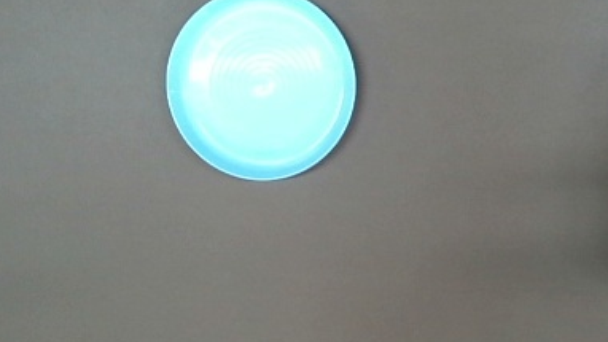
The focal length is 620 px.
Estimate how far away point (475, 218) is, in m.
0.629
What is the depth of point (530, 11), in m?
0.598
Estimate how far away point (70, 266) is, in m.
0.648
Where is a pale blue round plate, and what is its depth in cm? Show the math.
Pixel: (260, 73)
Edges: (167, 84), (355, 84)
Span in the image = 355 - 167 = 188 px
True span ≈ 18.5 cm
Distance from the camera = focal length · true span / span in the image = 620 · 18.5 / 188 = 61.0 cm
